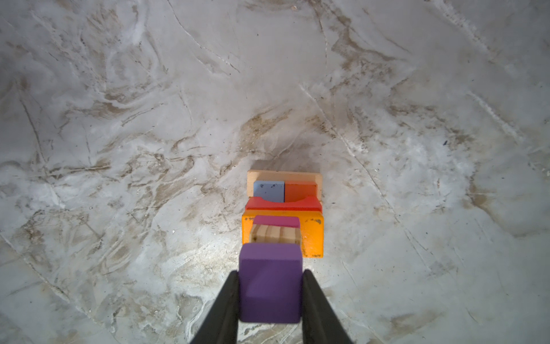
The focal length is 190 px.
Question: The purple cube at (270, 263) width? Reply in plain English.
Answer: I'd say 0.028 m.

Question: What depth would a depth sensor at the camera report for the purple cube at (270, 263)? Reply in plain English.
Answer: Looks like 0.087 m.

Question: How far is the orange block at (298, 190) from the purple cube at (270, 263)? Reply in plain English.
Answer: Around 0.095 m.

